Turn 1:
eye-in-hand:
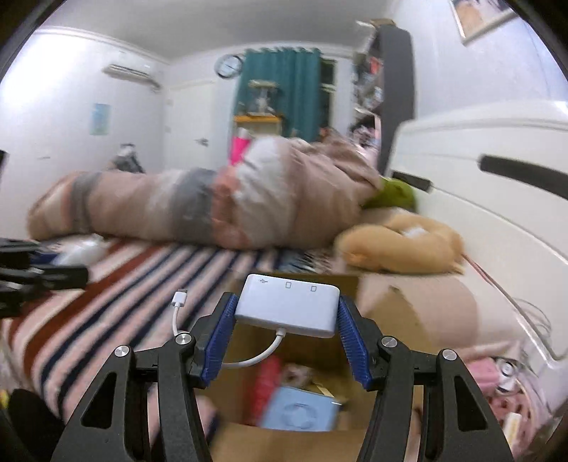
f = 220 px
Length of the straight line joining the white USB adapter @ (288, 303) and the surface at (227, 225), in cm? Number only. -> 58.2
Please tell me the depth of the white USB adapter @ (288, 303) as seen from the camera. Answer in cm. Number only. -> 10.9
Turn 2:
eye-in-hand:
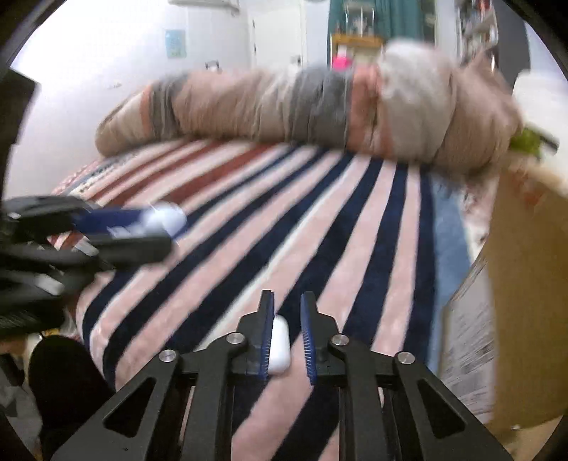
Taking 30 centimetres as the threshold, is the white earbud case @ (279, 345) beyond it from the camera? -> No.
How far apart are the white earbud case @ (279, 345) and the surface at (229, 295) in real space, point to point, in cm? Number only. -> 8.1
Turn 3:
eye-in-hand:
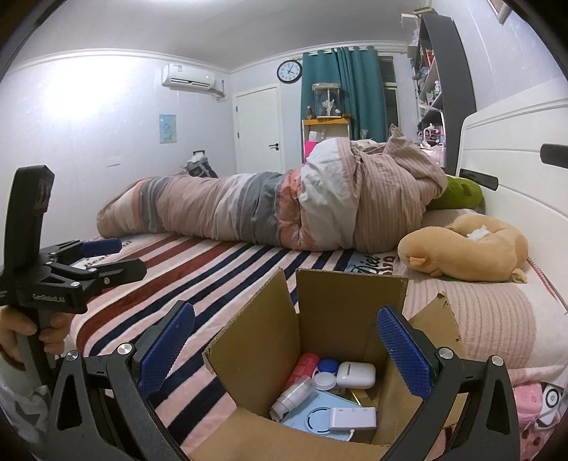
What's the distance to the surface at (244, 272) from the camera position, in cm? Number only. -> 60.8
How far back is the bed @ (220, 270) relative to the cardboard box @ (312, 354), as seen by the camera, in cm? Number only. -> 33.9
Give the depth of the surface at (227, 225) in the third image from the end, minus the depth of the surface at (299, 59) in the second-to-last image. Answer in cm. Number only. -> -156.1
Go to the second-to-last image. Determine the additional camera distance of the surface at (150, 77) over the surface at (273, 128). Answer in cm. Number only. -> 95.9
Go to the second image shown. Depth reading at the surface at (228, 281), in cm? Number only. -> 23.4
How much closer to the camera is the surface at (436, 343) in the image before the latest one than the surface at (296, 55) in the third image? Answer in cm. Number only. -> 222.0
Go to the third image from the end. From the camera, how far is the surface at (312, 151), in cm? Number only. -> 74.8
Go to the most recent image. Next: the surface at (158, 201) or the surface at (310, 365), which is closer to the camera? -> surface at (310, 365)
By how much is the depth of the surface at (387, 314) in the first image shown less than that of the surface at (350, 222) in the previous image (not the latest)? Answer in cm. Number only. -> 8.9
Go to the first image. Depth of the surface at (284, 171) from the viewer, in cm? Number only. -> 57.0
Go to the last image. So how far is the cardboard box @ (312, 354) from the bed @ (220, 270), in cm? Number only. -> 41.6
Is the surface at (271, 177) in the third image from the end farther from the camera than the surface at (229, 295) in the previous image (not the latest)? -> Yes.
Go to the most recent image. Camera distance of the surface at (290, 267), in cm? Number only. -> 61.9
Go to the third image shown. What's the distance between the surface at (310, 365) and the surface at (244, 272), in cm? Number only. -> 38.0
